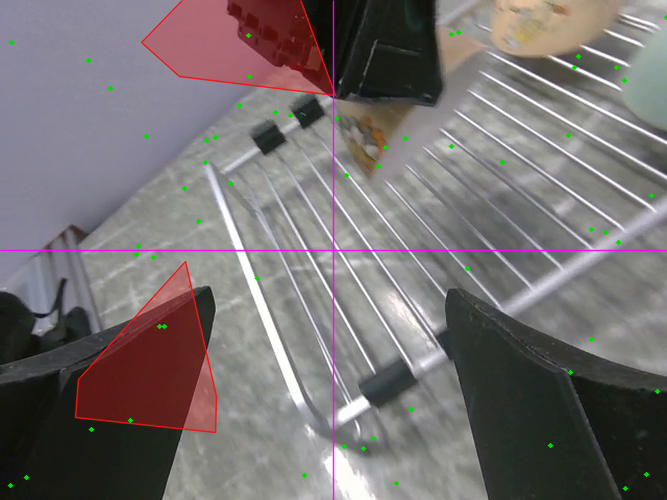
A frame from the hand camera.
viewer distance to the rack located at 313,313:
381 millimeters
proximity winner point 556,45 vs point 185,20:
Point 556,45
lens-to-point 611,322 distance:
279 millimeters
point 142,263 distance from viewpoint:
527 millimeters
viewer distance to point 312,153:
508 millimeters
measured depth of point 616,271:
295 millimeters
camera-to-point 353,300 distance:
371 millimeters
